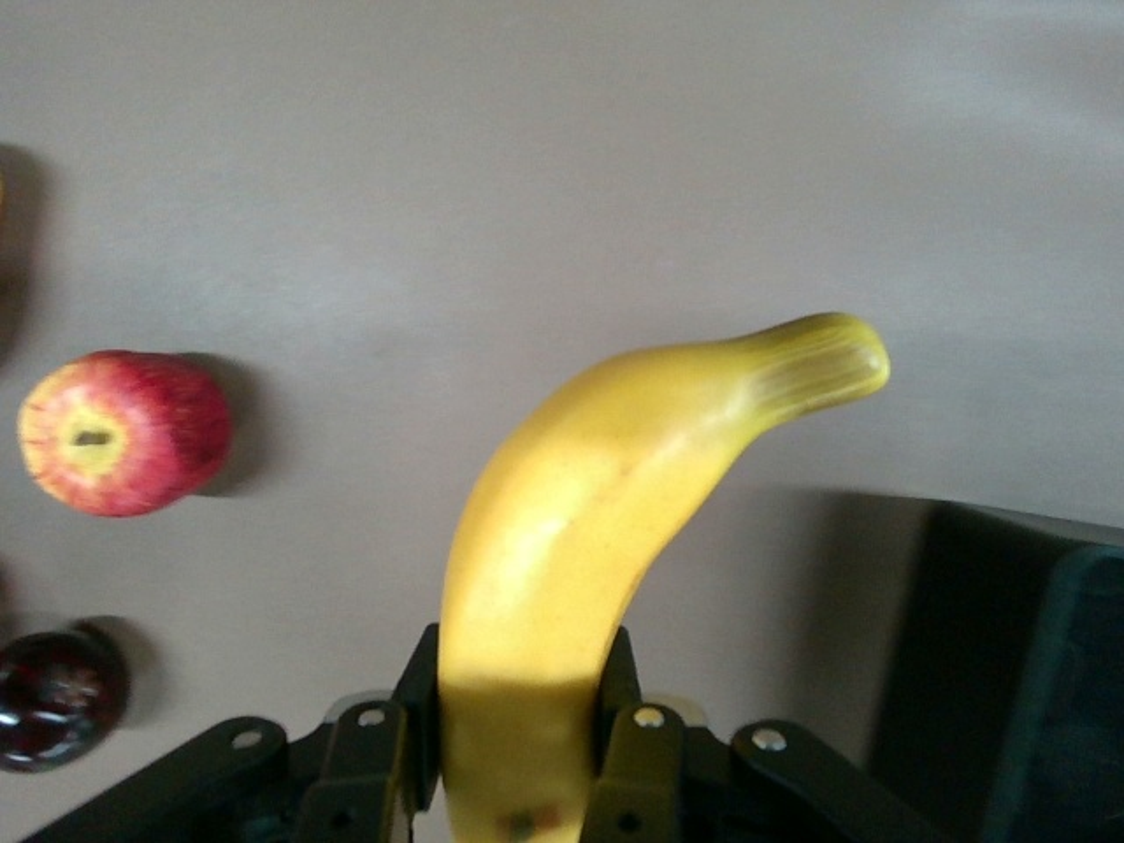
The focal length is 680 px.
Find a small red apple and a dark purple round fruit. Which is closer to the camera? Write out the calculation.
Small red apple: pixel (120, 432), depth: about 26.5 cm
Dark purple round fruit: pixel (58, 696), depth: about 29.6 cm
Comparison: 26.5 < 29.6
Closer to the camera: small red apple
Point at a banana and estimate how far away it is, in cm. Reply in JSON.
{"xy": [606, 527], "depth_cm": 12.3}
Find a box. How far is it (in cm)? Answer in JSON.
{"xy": [1010, 677], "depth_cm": 26.9}
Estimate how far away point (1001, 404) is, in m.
0.335
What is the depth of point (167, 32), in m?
0.302
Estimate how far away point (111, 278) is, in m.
0.316
